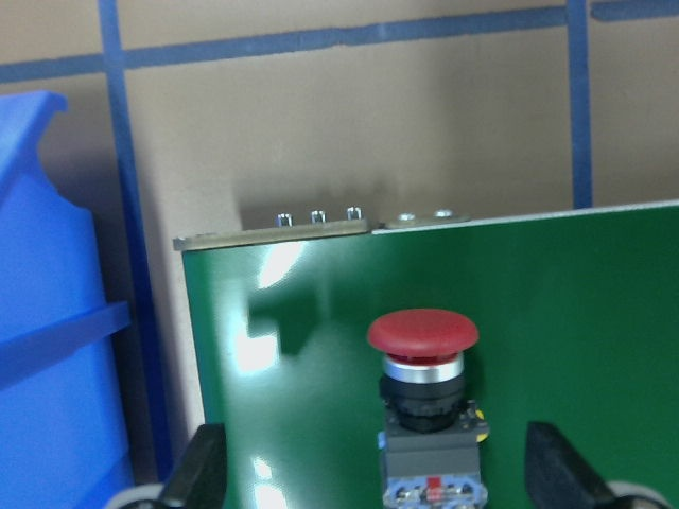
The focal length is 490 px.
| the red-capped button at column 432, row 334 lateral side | Right. |
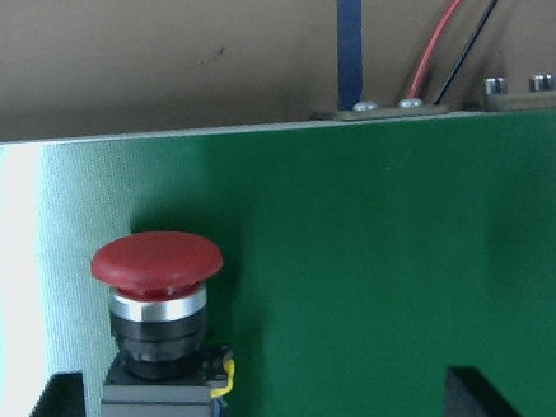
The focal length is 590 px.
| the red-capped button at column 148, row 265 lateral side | Left. |
